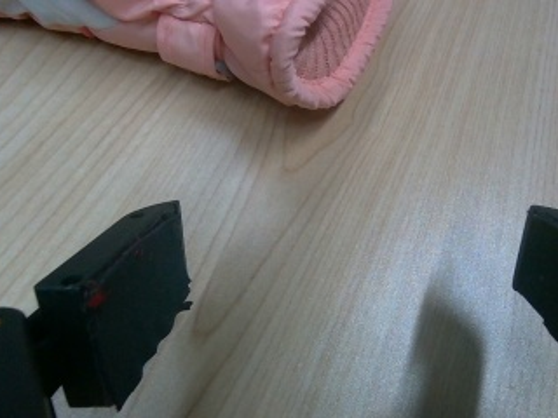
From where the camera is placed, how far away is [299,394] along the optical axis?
9.6 centimetres

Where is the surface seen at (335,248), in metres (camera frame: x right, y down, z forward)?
(0.018, 0.012, 0.116)

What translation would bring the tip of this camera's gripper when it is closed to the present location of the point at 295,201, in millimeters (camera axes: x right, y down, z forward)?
(-15, -10, 12)

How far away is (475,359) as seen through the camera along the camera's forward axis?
99mm

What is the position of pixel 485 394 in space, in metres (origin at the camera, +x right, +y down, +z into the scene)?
(0.055, 0.049, 0.095)

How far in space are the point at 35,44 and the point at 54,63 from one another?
0.047 feet

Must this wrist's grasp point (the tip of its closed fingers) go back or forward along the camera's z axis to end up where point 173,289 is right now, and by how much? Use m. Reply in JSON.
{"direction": "back", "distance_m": 0.025}

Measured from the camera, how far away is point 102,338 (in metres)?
0.063

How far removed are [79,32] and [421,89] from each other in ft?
0.451

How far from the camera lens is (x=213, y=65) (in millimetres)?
133

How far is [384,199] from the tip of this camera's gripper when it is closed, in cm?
2.2

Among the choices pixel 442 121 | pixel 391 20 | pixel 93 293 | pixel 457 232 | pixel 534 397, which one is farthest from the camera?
pixel 391 20

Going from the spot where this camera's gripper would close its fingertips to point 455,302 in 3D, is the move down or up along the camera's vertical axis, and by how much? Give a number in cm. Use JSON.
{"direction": "down", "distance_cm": 2.0}

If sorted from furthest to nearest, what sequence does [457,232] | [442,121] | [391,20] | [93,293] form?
[391,20]
[442,121]
[457,232]
[93,293]

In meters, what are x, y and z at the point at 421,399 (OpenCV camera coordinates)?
(0.037, 0.050, 0.095)

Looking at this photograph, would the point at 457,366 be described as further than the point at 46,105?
No

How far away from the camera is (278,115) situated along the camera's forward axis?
0.142 metres

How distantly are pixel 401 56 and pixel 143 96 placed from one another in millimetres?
106

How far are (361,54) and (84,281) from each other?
0.127 m

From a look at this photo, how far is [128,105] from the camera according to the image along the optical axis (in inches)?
5.66

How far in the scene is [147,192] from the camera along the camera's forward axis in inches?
4.96

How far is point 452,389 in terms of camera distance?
9.6 centimetres

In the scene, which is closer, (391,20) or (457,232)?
(457,232)

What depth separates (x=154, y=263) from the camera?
0.258ft

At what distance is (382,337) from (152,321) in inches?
2.38

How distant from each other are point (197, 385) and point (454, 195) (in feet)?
0.322

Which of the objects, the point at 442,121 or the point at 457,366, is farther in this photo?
the point at 442,121
